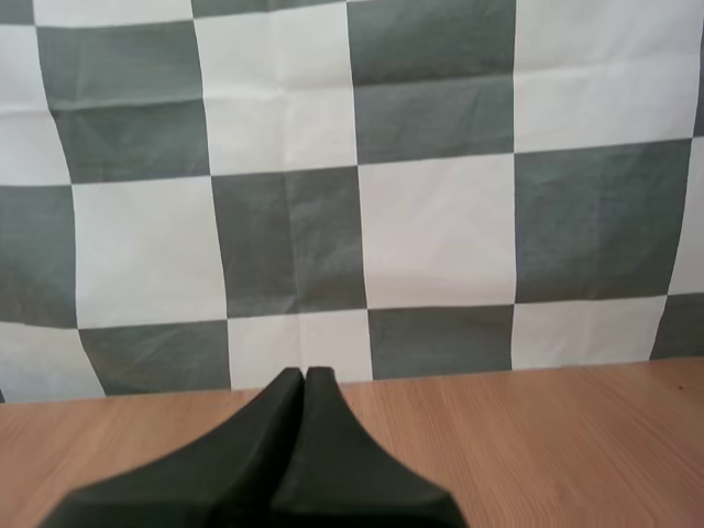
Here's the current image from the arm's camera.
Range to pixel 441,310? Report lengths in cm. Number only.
46.0
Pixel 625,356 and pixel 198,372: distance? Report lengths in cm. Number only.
46.8
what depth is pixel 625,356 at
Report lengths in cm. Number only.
46.1
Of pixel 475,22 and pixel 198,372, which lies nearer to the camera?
pixel 475,22
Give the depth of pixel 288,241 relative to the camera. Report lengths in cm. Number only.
45.7
